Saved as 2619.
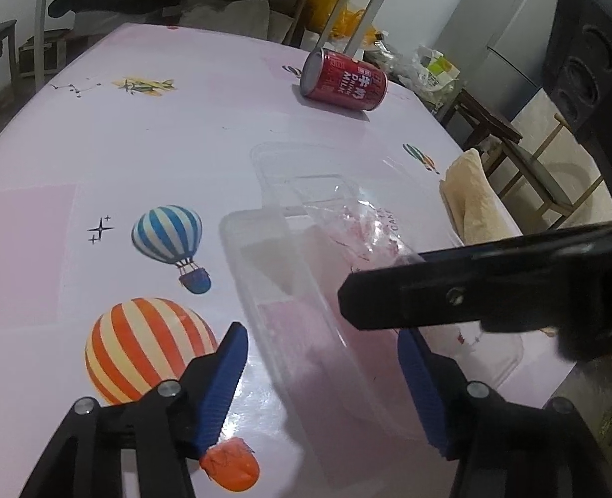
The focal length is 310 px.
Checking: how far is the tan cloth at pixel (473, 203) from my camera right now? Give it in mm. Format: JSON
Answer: {"value_mm": 251}
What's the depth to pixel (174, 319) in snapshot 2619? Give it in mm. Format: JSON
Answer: {"value_mm": 131}
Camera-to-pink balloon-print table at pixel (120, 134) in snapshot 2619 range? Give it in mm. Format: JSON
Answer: {"value_mm": 196}
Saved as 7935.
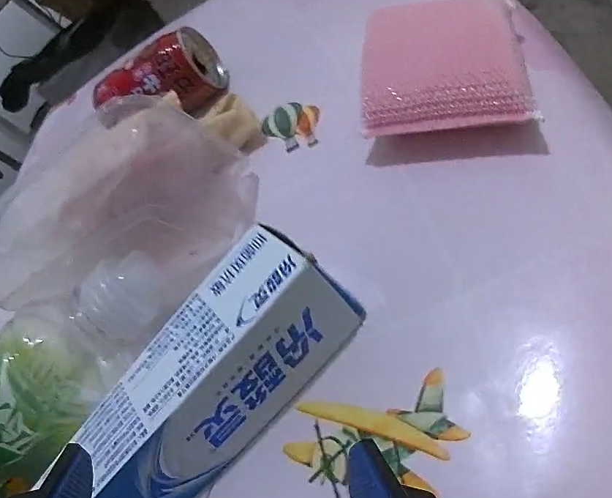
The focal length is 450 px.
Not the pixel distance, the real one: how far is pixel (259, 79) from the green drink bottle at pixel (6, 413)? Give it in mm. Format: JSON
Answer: {"value_mm": 276}
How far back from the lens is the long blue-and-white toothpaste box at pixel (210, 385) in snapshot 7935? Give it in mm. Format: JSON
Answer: {"value_mm": 145}
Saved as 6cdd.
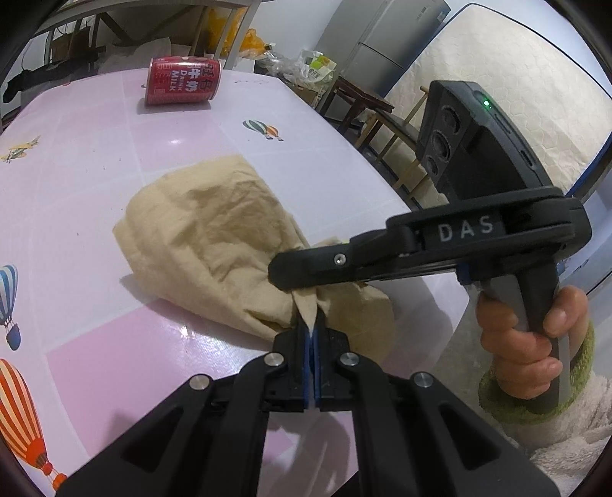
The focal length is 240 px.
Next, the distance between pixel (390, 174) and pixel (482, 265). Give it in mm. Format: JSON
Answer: {"value_mm": 1658}
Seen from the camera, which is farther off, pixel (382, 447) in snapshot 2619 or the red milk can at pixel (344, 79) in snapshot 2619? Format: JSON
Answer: {"value": "red milk can at pixel (344, 79) in snapshot 2619"}
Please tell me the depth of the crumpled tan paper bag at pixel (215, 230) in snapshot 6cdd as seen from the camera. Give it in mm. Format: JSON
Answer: {"value_mm": 106}
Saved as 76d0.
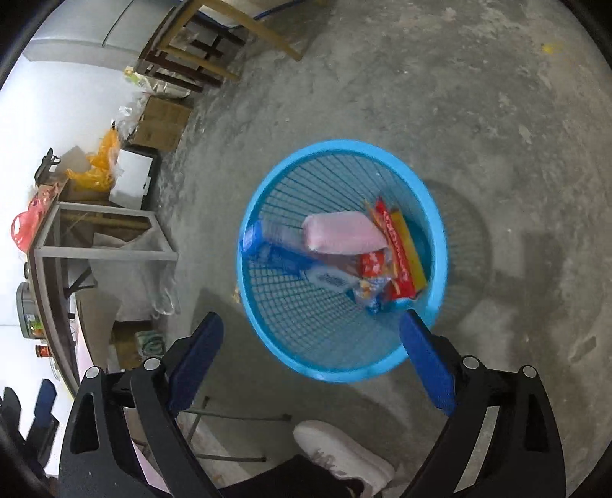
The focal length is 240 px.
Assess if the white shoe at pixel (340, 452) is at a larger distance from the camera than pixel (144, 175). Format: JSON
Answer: {"value": false}
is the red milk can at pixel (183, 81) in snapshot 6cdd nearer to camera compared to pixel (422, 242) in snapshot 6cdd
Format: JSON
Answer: {"value": false}
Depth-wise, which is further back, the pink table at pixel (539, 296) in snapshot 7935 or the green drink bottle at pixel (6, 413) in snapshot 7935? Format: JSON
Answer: {"value": "green drink bottle"}
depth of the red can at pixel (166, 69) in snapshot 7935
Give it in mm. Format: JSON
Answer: {"value_mm": 294}
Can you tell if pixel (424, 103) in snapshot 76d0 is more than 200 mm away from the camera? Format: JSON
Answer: {"value": true}
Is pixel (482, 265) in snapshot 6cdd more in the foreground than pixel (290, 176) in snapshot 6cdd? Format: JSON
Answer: {"value": true}
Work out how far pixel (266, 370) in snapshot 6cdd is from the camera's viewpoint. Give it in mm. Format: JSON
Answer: {"value_mm": 72}
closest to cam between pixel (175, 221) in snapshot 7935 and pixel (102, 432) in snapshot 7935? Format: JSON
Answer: {"value": "pixel (102, 432) in snapshot 7935"}
